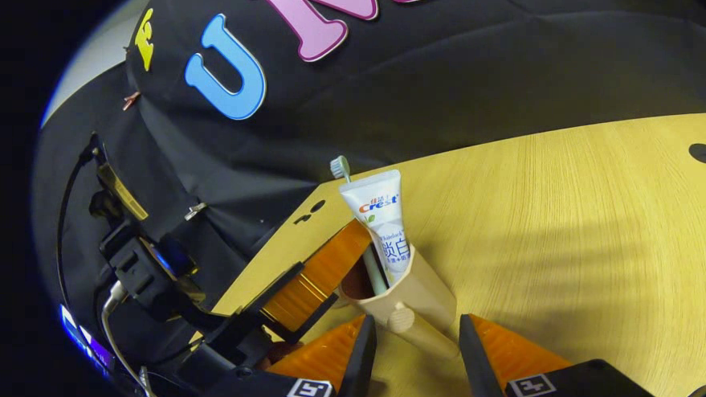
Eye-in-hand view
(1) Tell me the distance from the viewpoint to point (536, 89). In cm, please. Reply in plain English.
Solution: The depth of point (536, 89) is 29.1cm.
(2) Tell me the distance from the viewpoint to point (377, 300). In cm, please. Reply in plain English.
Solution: The depth of point (377, 300) is 16.9cm.
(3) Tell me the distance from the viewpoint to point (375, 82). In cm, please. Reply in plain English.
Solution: The depth of point (375, 82) is 41.9cm.
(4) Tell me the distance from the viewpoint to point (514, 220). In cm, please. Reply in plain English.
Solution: The depth of point (514, 220) is 25.1cm.
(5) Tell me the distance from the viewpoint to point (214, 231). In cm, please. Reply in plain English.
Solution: The depth of point (214, 231) is 98.9cm.
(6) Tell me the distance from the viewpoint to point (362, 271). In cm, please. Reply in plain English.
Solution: The depth of point (362, 271) is 22.0cm.
